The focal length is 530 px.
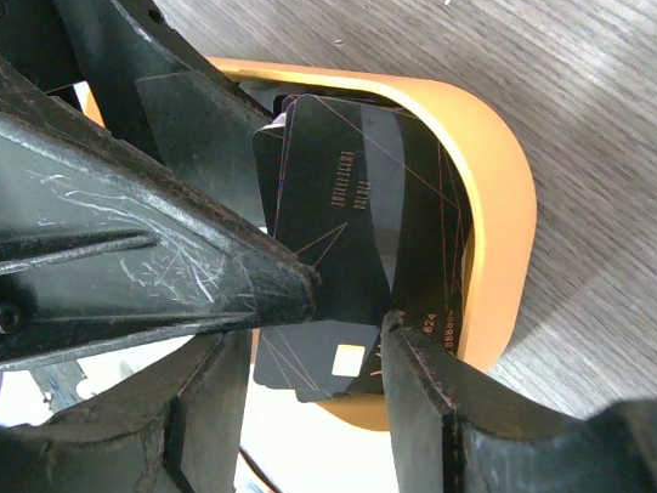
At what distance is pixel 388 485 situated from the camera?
0.215 meters

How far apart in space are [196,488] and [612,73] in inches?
5.09

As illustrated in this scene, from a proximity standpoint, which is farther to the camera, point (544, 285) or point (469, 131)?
point (544, 285)

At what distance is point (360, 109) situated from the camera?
135 millimetres

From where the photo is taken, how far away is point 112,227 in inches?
4.29

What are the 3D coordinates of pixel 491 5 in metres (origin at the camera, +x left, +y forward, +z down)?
(-0.044, 0.143, -0.066)

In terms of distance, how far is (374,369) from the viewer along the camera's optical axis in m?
0.152

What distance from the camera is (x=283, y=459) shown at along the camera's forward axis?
26.1 cm

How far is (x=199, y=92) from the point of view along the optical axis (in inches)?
5.71

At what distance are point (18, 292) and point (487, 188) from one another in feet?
0.363

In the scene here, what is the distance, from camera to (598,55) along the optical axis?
0.129 meters

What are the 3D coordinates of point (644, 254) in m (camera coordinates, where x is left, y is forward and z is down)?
(-0.080, 0.132, 0.002)

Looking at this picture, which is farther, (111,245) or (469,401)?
(111,245)

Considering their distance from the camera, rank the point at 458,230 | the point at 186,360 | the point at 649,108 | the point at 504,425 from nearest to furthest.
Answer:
the point at 504,425, the point at 186,360, the point at 649,108, the point at 458,230

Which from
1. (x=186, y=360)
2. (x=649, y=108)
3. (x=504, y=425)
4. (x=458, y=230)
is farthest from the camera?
(x=458, y=230)

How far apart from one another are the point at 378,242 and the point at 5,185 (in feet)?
0.289

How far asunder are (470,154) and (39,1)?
121 millimetres

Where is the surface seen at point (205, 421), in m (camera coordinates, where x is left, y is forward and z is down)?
(0.021, 0.091, 0.031)

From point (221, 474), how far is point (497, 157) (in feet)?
0.306

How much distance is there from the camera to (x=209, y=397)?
94 mm

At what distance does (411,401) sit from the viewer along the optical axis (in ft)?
0.315

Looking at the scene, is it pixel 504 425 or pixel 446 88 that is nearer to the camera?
pixel 504 425

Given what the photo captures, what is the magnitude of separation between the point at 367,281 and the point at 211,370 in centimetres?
5.8
